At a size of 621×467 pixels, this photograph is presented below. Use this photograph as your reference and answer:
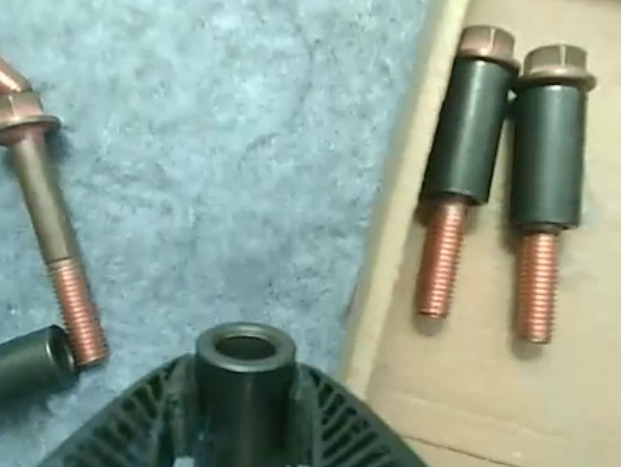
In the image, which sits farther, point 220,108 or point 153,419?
point 220,108

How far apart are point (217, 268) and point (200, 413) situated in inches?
2.81

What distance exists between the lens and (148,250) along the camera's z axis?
181 millimetres

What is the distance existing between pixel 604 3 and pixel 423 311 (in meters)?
0.10

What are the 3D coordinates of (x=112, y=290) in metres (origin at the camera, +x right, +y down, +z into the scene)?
(-0.057, 0.016, 0.179)

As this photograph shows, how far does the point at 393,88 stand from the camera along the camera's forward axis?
18.6 centimetres

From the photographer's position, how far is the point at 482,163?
16.6cm

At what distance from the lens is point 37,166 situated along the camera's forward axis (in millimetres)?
173

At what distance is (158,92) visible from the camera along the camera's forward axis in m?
0.18

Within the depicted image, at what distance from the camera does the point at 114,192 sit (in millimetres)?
182

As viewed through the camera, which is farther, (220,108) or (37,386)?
(220,108)

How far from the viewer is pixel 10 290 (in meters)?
0.18

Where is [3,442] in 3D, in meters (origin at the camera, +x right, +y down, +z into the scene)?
(-0.087, 0.059, 0.175)

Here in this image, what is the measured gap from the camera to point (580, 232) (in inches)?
7.09

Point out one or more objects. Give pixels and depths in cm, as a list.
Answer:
- dark sleeve [238, 450]: 10.9 cm

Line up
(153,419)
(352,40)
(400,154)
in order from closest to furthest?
(153,419)
(400,154)
(352,40)

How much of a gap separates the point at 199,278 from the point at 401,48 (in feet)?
0.29

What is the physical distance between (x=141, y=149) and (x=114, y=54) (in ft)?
0.10
